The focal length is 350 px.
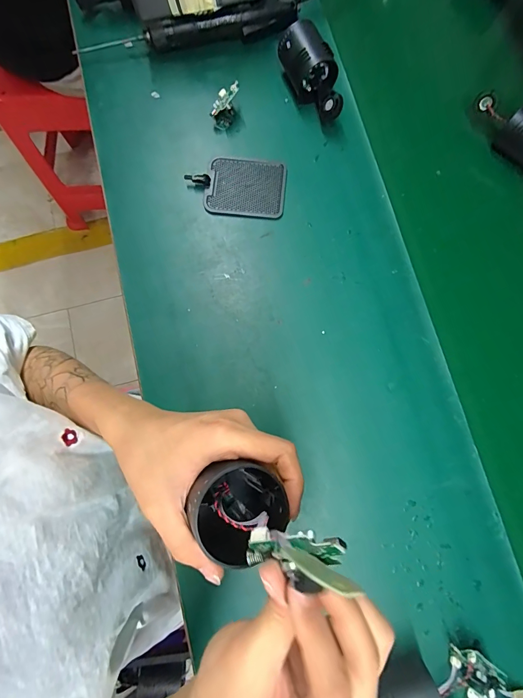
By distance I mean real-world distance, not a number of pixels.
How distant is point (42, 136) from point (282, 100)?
997mm

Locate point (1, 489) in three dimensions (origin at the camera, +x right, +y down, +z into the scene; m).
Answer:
(-0.157, 0.085, 0.210)

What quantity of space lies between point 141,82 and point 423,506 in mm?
629

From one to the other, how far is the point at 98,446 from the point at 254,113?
1.465 ft

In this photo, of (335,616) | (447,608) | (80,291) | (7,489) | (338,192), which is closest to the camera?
(335,616)

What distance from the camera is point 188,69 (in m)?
0.483

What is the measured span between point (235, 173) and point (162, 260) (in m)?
0.146

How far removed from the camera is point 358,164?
45.0 centimetres

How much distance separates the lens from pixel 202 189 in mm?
441

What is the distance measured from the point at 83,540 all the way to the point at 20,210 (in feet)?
4.764

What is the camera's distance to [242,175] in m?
0.440

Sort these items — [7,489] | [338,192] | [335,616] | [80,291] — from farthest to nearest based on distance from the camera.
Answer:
[80,291], [338,192], [7,489], [335,616]

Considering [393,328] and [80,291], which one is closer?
[393,328]

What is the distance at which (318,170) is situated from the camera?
0.448 meters

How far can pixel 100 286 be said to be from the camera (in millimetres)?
1208

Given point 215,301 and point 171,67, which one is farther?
point 171,67

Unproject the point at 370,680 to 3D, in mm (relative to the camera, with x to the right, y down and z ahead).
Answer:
(47, 144, 151)

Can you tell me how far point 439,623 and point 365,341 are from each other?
0.975 ft

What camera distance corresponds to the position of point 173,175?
0.443 meters

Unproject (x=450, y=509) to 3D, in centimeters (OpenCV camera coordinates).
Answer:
(20.2, 17.1, 37.1)

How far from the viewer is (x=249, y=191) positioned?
437 millimetres

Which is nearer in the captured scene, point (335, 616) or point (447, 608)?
point (335, 616)

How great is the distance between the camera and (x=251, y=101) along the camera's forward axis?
0.463 m
